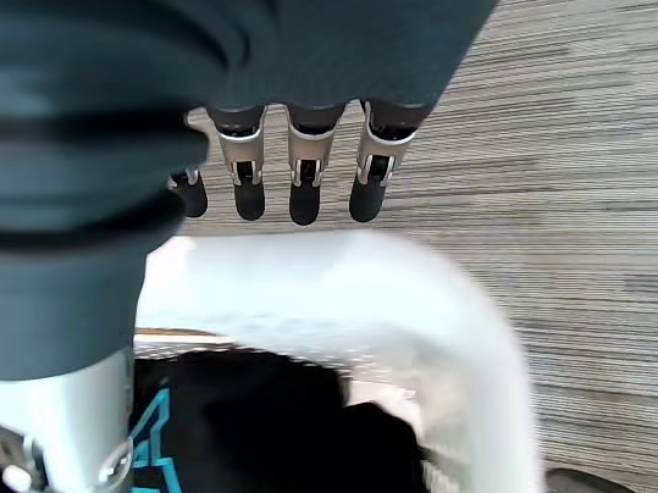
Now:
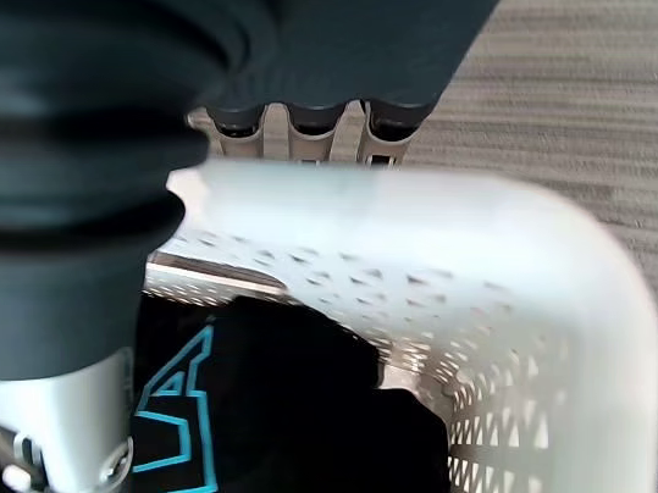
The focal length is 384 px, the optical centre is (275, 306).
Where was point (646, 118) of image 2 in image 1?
[553, 88]
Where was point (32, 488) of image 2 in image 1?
on the gripper
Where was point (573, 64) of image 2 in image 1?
[476, 50]
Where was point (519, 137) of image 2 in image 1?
[442, 127]
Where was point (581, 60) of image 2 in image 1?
[483, 45]
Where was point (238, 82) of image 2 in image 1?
on the gripper
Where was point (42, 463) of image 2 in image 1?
on the gripper
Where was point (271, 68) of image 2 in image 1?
on the gripper
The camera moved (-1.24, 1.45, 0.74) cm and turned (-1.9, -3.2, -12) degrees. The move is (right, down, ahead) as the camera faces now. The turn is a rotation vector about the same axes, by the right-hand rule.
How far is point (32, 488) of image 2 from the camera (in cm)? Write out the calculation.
Same point in image 1: it moves with the camera, so can't triangulate
Estimated depth ≈ 7.0 cm
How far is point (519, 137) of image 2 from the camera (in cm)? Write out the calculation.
Same point in image 1: (442, 127)
Lens distortion: small
Corrected for the turn = (442, 127) rotated by (1.9, 3.2, 12) degrees = (508, 149)
Disparity in y = 149 − 137 = 12 px
Pixels from centre = 149 − 306 = -157 px
Depth = (focal length × move down − pixels from centre × move ahead) / disparity = (384 × 1.45 − (-157) × 0.74) / 12 = (556.8 − (-116.18)) / 12 = 672.98 / 12 = 56.1 cm
